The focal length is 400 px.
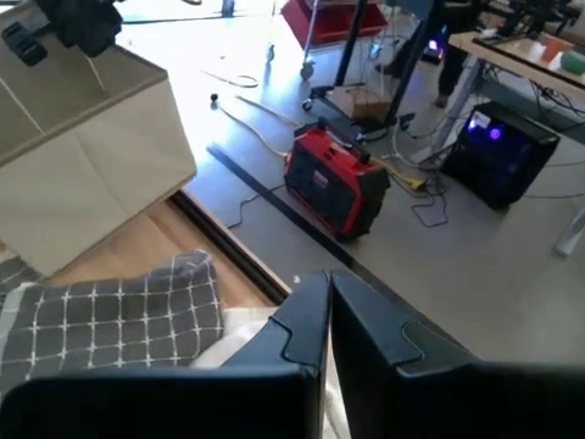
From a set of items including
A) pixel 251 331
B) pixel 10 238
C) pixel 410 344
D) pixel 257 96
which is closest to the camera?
pixel 410 344

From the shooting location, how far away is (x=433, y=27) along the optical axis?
2.300m

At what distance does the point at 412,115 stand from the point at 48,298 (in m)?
2.944

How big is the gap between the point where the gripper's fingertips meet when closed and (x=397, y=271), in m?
1.893

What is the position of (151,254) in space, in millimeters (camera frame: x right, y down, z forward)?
(-228, 56, 639)

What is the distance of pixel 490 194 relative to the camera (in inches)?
98.11

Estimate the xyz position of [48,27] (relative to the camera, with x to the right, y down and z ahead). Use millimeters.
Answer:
(-328, -257, 525)

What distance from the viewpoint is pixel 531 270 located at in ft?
7.090

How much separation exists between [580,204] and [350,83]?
1883mm

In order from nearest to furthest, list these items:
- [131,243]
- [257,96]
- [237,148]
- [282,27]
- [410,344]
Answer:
[410,344]
[131,243]
[237,148]
[257,96]
[282,27]

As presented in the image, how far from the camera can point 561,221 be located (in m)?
2.591

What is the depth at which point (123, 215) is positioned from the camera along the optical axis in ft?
1.831

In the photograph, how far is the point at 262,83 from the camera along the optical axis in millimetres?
3100

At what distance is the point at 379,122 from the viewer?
2.729 meters

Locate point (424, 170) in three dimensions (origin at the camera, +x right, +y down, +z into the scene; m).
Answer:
(0.884, -0.329, 2.625)

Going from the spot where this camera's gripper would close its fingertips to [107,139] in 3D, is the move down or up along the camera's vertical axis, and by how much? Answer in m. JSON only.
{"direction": "up", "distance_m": 0.116}

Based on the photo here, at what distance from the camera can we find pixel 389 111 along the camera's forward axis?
2.705 metres

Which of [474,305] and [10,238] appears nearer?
[10,238]

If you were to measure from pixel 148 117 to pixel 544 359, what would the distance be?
75.77 inches

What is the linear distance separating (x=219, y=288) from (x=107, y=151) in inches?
10.16

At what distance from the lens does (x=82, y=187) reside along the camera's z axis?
1.608 feet

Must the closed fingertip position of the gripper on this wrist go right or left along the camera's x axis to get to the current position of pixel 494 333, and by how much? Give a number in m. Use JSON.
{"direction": "right", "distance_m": 0.901}

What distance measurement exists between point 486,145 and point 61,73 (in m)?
2.412

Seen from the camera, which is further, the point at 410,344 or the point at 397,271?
the point at 397,271

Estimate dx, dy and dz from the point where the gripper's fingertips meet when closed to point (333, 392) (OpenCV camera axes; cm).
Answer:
(3.6, 17.9, 34.1)

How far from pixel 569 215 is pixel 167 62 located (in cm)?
312.5

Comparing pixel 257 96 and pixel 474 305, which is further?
pixel 257 96
